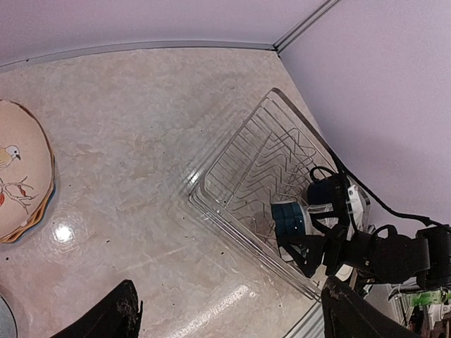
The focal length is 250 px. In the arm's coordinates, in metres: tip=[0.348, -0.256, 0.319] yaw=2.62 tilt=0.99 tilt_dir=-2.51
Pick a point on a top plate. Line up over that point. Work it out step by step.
Top plate: at (27, 172)
Spot straight below the gripper: (121, 273)
Gap right in the image ≈ -0.159 m
Gap up in the image ≈ 0.114 m
Image right, in the arm's axes = (cos(yaw), sin(yaw)) = (cos(2.62), sin(2.62)) = (-0.867, 0.498)
Image up, in the arm's axes = (-sin(yaw), cos(yaw)) = (-0.498, -0.867)
Move = gap right × image right + gap up × image up = -0.159 × (-0.867, 0.498) + 0.114 × (-0.498, -0.867) = (0.081, -0.178) m
Target = tip + move = (0.348, -0.256) + (0.081, -0.178) = (0.429, -0.434) m
Distance to move = √(0.081² + (-0.178)²) = 0.196 m
Lined up already (within 0.02 m)? 0.196 ≥ 0.02, so no
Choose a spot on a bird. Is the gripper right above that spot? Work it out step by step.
Bird: at (10, 153)
Spot straight below the gripper: (121, 273)
Gap right in the image ≈ -0.194 m
Gap up in the image ≈ 0.134 m
Image right, in the arm's axes = (cos(yaw), sin(yaw)) = (cos(2.62), sin(2.62)) = (-0.867, 0.498)
Image up, in the arm's axes = (-sin(yaw), cos(yaw)) = (-0.498, -0.867)
Move = gap right × image right + gap up × image up = -0.194 × (-0.867, 0.498) + 0.134 × (-0.498, -0.867) = (0.101, -0.213) m
Target = tip + move = (0.348, -0.256) + (0.101, -0.213) = (0.449, -0.469) m
Distance to move = √(0.101² + (-0.213)²) = 0.236 m
Lined up (within 0.02 m)? 0.236 ≥ 0.02, so no
